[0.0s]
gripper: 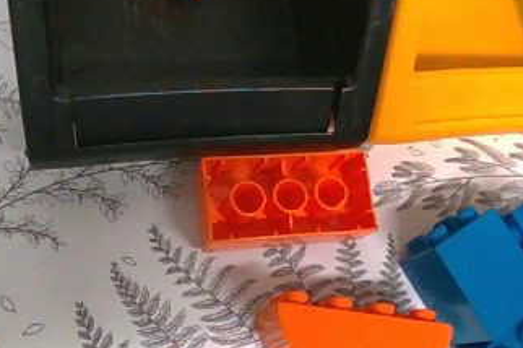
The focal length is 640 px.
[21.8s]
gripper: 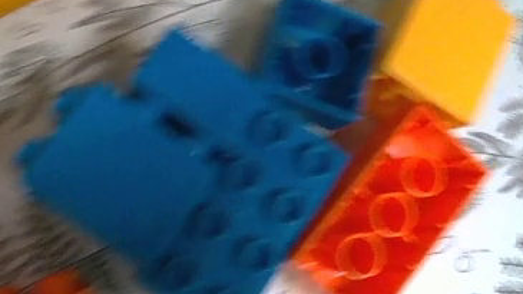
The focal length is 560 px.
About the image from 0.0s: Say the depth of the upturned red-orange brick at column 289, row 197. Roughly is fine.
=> 236 mm
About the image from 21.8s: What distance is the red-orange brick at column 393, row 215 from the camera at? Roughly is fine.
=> 167 mm
